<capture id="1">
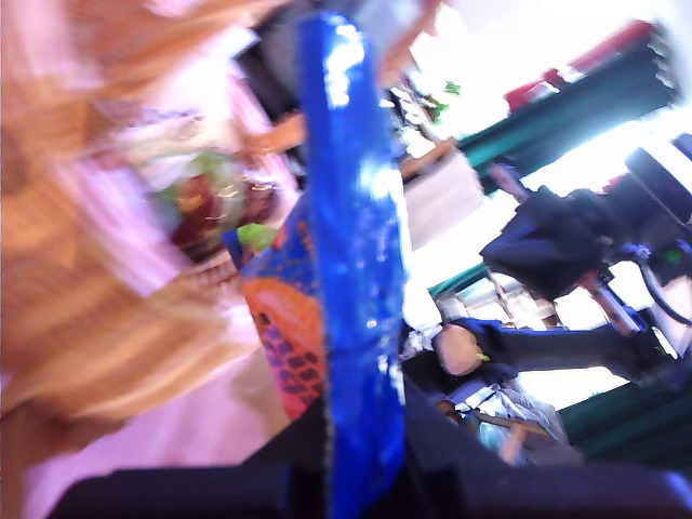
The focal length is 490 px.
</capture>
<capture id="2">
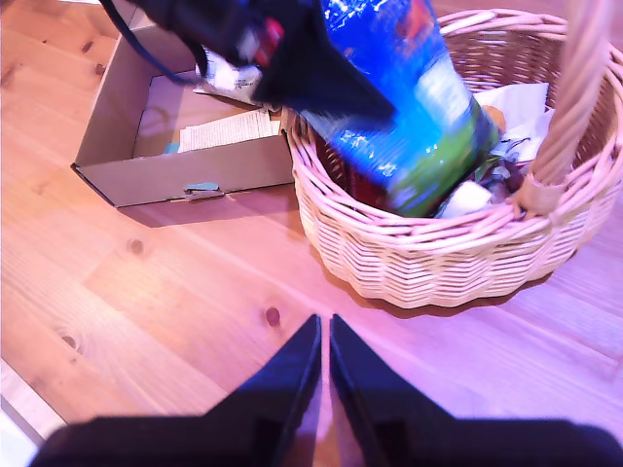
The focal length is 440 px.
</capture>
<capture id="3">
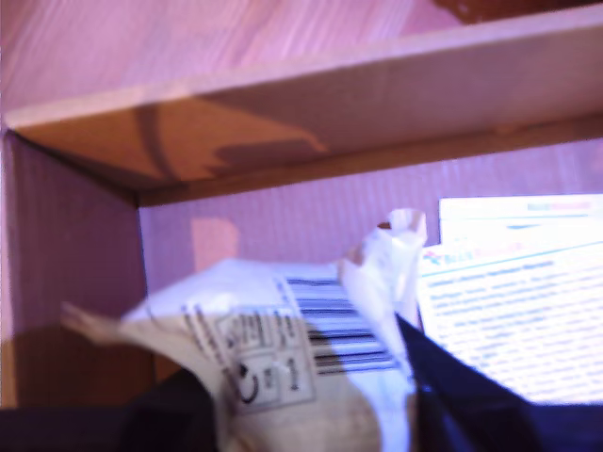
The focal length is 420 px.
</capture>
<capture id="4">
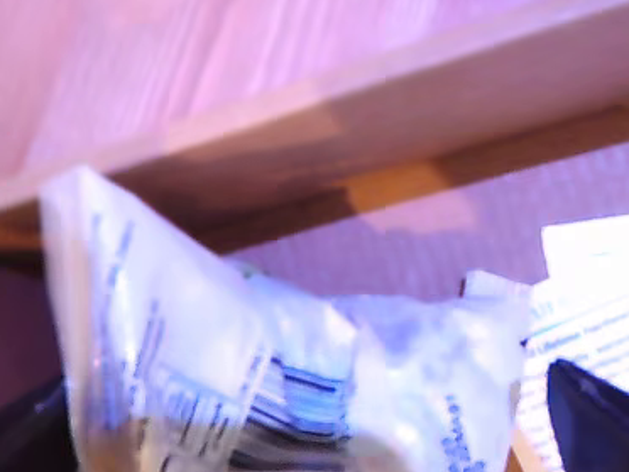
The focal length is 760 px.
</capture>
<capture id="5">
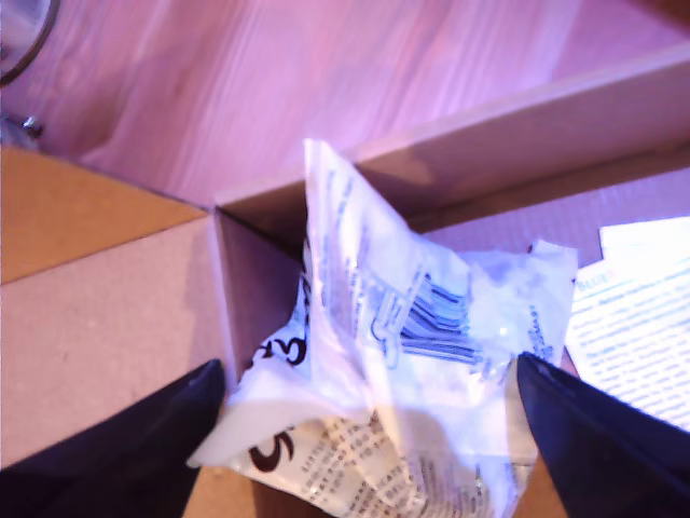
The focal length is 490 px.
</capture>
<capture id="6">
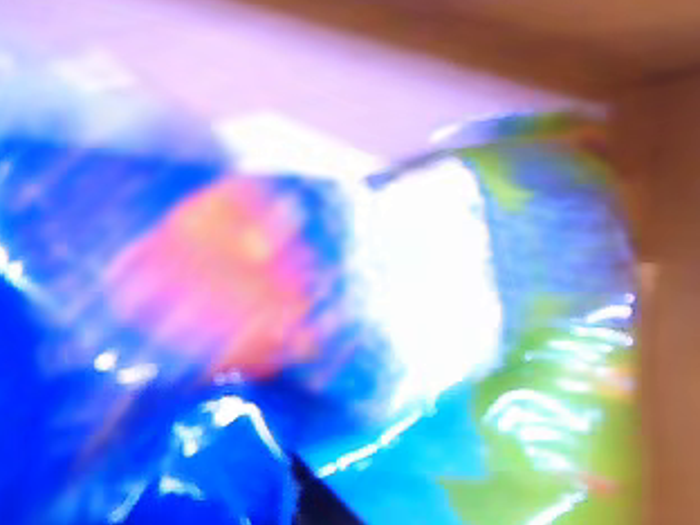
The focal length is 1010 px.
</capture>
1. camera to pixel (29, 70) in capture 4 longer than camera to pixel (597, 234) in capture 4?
yes
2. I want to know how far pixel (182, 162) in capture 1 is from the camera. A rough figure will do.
about 281 mm
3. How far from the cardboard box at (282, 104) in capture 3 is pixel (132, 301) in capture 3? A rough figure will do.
about 89 mm
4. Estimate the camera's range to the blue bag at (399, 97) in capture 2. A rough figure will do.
about 238 mm
